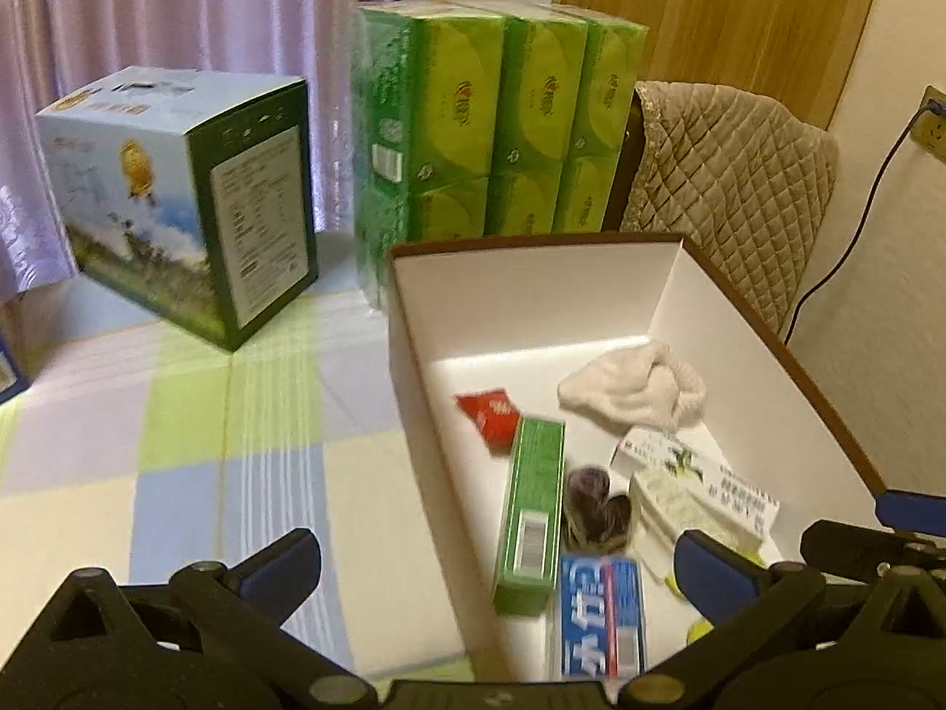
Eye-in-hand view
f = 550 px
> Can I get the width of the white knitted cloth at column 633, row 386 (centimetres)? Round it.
6
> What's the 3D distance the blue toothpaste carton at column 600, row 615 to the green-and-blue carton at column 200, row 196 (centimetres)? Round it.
37
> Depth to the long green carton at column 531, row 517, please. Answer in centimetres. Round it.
30
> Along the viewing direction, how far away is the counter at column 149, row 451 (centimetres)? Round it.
35
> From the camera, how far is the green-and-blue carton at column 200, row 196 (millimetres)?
315
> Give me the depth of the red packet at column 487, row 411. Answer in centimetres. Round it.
39
